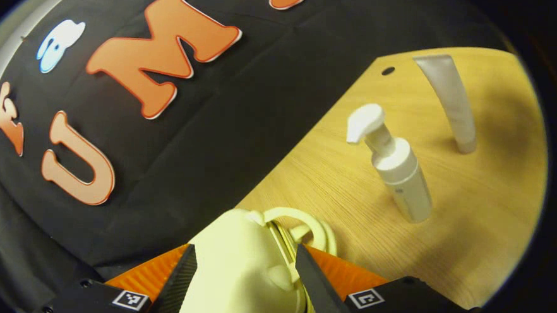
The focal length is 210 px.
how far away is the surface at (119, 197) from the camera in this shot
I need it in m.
It's 0.512 m away.

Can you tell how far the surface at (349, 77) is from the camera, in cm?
It's about 66.3 cm away.

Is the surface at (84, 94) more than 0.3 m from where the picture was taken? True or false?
true

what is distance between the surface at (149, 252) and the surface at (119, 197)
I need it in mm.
Best guess: 292 mm.

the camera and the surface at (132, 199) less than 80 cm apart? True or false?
true

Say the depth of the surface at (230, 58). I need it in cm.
Its depth is about 52.9 cm.

